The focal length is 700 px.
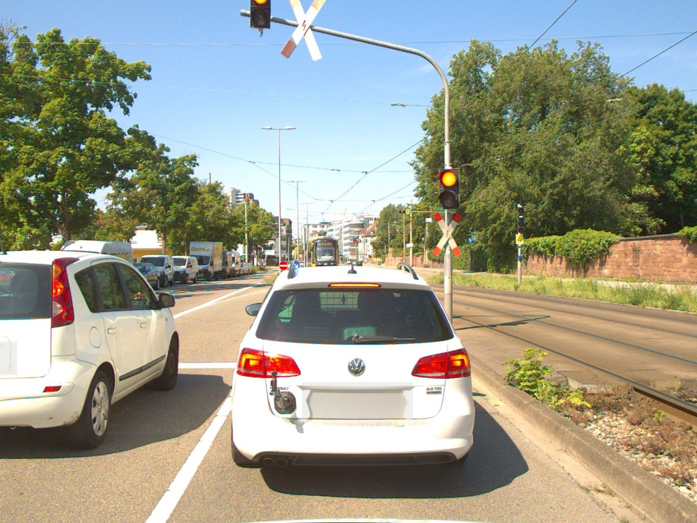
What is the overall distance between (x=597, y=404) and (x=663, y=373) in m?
2.16

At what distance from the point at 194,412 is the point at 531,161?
161 ft

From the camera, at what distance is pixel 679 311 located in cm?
1703

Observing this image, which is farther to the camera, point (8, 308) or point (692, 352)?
point (692, 352)

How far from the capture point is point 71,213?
35262 mm

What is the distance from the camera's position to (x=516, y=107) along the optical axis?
53689 mm

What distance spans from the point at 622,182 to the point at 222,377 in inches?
2132

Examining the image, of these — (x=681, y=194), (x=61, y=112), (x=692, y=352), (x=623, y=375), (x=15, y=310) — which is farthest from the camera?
(x=681, y=194)

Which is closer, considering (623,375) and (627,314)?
(623,375)

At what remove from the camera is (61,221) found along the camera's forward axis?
36.2 m

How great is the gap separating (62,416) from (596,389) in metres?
5.43

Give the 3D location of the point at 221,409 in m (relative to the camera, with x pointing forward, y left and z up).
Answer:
(7.22, 1.31, -1.45)

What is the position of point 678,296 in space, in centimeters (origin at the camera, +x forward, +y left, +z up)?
(1748, -813, -82)

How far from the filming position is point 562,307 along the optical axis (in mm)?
19358

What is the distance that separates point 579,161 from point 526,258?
750 cm

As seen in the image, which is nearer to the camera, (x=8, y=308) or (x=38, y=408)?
(x=38, y=408)

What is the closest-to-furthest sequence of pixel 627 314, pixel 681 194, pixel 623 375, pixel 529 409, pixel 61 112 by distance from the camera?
pixel 529 409, pixel 623 375, pixel 627 314, pixel 61 112, pixel 681 194

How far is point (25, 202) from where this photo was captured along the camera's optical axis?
3470 cm

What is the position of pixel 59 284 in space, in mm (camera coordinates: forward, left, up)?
(5367, 2218, -171)

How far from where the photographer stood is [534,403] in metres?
6.89

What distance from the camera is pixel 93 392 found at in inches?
214

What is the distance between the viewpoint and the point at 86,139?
34.0 m

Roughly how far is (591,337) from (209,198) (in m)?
62.6
